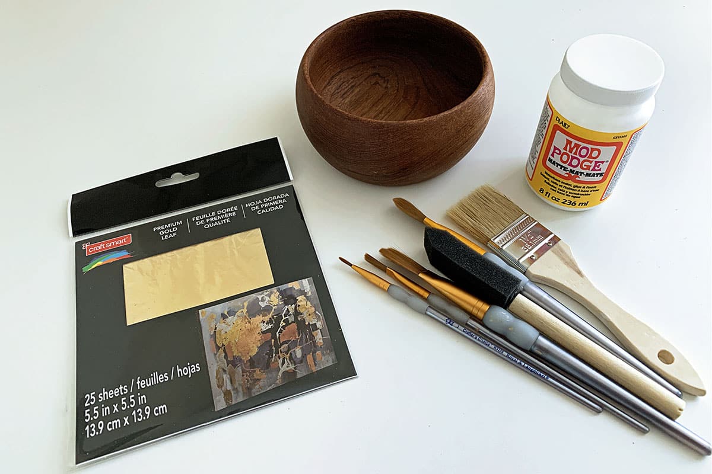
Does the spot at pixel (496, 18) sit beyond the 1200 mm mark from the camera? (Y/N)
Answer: N.
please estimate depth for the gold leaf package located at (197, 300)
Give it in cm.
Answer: Approximately 55.0 cm.
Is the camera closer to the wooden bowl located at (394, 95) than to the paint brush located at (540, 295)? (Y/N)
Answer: N.
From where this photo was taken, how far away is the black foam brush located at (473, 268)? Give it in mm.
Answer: Approximately 514 mm.
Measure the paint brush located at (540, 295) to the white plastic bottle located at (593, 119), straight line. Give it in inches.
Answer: Approximately 4.2 in.
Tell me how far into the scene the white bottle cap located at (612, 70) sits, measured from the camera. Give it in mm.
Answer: Approximately 501 mm.
